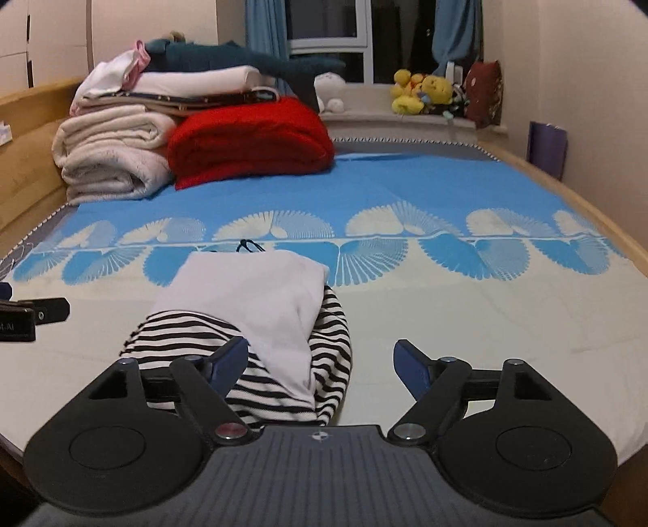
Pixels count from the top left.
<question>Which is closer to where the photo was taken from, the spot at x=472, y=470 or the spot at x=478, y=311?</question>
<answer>the spot at x=472, y=470</answer>
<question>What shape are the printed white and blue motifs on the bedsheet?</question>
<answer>They are shaped like fans or scallop shells.</answer>
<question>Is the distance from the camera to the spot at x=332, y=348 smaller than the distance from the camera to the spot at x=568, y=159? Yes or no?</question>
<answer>yes</answer>
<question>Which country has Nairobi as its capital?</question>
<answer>Kenya</answer>
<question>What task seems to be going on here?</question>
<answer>Folding laundry on a bed</answer>
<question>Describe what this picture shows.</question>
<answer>A black gripper reaches over a bed with a partly folded white and black-striped item in front of it, a stack of folded fabrics including a red one behind, and soft toys by a window with blue curtains.</answer>
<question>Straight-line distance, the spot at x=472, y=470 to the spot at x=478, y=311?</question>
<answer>approx. 444 mm</answer>
